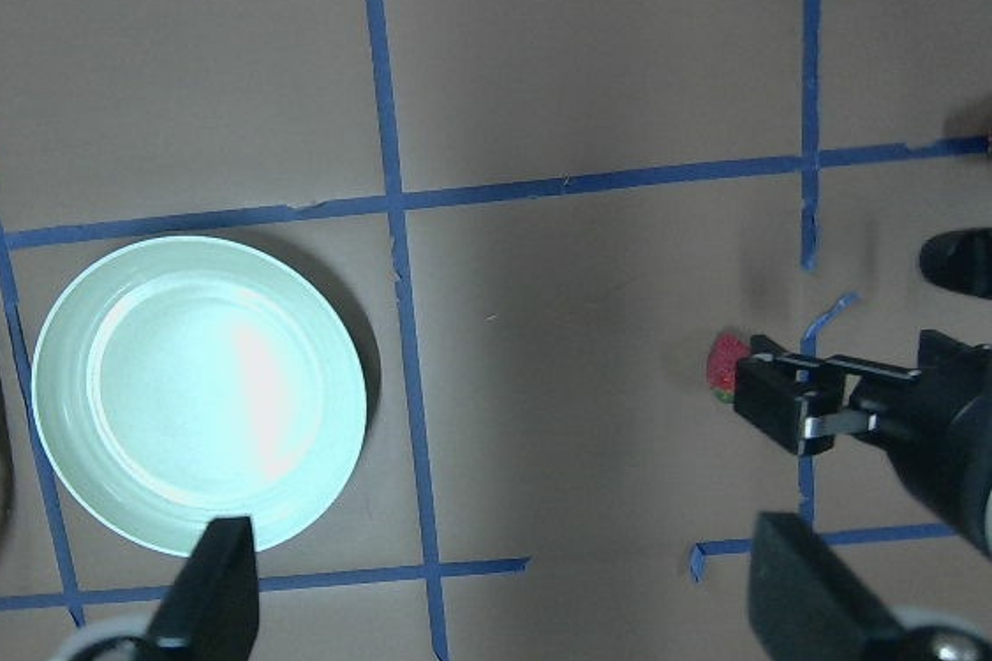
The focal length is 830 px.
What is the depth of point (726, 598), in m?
0.532
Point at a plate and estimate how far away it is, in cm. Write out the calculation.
Location: (199, 385)
Endpoints: (34, 405), (363, 382)
Span in pixels = sqrt((363 - 34)^2 + (405 - 382)^2) = 330 px
Actual span: about 19.5 cm
Depth = focal length * actual span / span in pixels = 830 * 19.5 / 330 = 49.0 cm
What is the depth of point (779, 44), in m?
0.457
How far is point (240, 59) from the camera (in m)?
0.463
